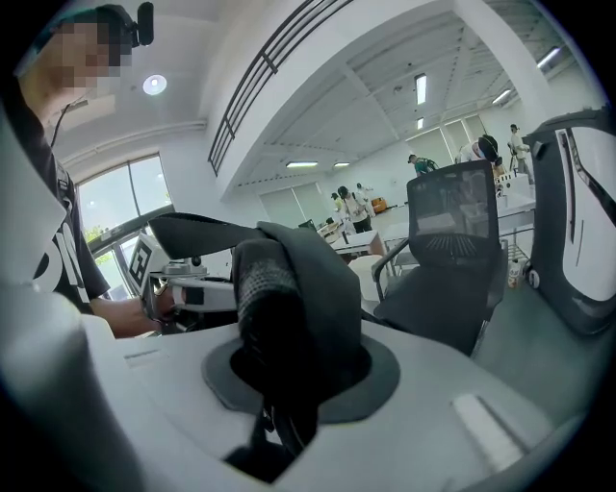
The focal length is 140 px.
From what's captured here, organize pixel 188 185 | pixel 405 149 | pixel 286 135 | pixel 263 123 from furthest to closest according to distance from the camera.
1. pixel 405 149
2. pixel 188 185
3. pixel 286 135
4. pixel 263 123

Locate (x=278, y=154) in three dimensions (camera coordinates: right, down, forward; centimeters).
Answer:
(-60.6, -193.0, 293.5)

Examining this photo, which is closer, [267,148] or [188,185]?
[267,148]

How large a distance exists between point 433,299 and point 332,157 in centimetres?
537.0

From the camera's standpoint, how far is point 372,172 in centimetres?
572.1

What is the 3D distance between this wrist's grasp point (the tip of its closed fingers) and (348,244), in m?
1.769

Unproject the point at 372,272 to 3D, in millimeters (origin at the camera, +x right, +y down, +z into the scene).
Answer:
(342, 166, 704)

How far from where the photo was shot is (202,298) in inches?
4.65

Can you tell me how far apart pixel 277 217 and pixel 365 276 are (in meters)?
4.303

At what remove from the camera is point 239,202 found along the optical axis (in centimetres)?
417.9

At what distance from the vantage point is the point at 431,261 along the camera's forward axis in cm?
71.1

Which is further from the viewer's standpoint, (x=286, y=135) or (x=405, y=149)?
(x=405, y=149)

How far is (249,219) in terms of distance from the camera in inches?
171.86

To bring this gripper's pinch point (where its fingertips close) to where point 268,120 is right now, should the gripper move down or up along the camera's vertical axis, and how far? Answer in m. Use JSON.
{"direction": "up", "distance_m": 1.730}

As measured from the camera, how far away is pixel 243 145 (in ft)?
7.206

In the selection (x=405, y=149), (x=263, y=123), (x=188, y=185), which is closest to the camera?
(x=263, y=123)

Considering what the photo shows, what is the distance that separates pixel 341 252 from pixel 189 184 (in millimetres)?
4260

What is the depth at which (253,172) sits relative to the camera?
3727 millimetres

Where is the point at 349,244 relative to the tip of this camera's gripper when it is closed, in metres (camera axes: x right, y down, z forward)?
(0.558, -0.003, 1.665)

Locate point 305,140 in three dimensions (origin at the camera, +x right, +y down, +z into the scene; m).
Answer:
(-0.006, -2.422, 3.115)

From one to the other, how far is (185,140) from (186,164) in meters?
0.849

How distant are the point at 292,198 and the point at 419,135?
592.4cm

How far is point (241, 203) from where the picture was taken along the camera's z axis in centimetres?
422.3

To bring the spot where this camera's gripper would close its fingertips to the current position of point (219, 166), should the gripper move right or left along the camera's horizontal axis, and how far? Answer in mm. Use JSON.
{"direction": "left", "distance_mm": 2288}

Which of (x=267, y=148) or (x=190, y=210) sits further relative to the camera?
(x=190, y=210)

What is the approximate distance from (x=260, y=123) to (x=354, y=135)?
3.124 m

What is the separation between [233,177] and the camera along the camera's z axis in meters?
2.850
